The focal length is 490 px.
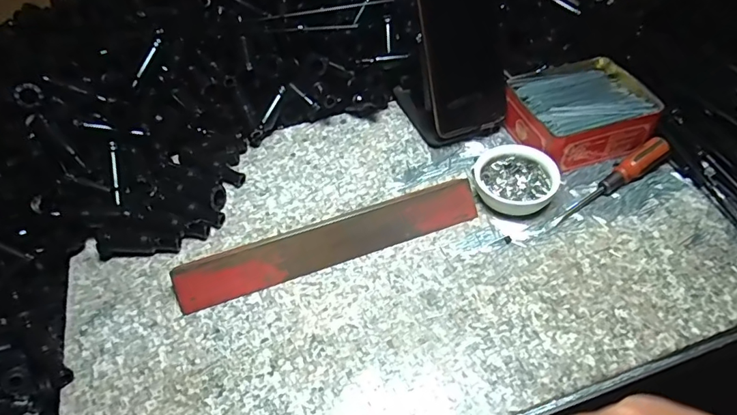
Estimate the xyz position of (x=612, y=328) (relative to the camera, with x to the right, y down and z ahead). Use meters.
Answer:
(0.182, 0.090, 0.366)

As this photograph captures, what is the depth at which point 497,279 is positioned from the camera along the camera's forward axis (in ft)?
1.308

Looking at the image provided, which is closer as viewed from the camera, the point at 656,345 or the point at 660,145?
the point at 656,345

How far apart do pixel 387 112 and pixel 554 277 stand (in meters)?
0.260

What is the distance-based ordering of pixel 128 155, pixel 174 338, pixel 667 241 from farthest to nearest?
pixel 128 155
pixel 667 241
pixel 174 338

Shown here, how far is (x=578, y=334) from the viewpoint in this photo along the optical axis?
0.363 metres

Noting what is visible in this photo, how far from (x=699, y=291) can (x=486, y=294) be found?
16.5cm

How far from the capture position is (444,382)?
342 millimetres

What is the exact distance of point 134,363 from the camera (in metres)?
0.363

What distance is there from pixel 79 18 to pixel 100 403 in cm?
40.8

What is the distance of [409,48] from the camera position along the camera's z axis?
556 millimetres

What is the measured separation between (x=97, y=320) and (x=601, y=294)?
0.398 meters

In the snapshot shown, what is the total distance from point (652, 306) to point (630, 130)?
0.563 ft

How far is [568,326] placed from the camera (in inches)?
14.49

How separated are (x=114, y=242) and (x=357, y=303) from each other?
0.215 metres

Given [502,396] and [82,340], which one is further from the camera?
[82,340]

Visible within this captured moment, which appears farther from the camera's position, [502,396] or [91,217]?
[91,217]

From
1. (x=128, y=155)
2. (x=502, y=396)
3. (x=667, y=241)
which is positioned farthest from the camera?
(x=128, y=155)

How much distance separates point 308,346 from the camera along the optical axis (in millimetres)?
366

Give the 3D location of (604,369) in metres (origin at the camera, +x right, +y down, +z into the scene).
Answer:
(0.165, 0.114, 0.345)

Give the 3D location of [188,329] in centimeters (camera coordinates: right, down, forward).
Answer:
(-13.9, 9.4, 38.0)

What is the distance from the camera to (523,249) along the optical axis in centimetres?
41.7

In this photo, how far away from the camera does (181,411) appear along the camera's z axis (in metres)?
0.338
